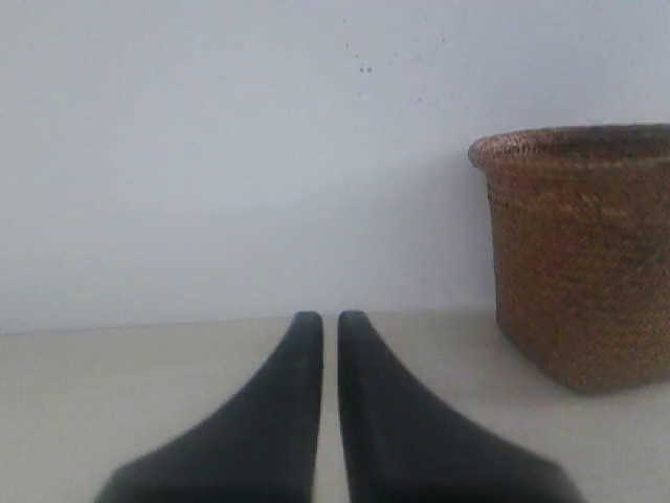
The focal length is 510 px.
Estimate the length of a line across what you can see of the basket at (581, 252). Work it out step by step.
Real size ≈ 30.3 cm
Edge pixels: (568, 127), (568, 387)
Size in pixels = 387 - 127 = 260 px
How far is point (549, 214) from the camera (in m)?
0.468
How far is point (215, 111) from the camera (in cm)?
61.9
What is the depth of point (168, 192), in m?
0.652
